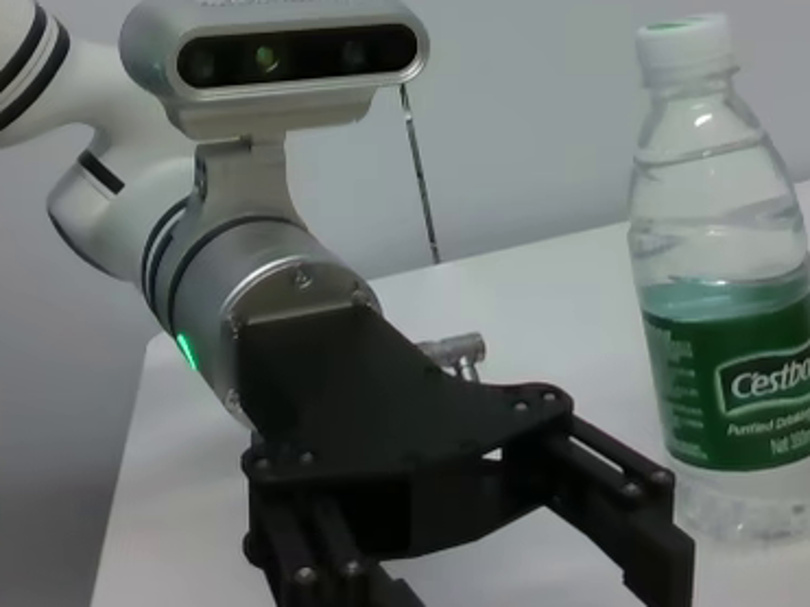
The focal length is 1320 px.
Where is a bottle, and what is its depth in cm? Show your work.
Position in the image: (728, 306)
Endpoints: (680, 19), (767, 543)
Size in the image = √((767 − 680)² + (543 − 19)²) = 531 px
Physical size ≈ 17.8 cm
Depth = focal length × physical size / size in the image = 1320 × 17.8 / 531 = 44.2 cm
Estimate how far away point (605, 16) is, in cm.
86.6
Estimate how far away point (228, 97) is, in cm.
37.8
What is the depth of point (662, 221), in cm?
44.3
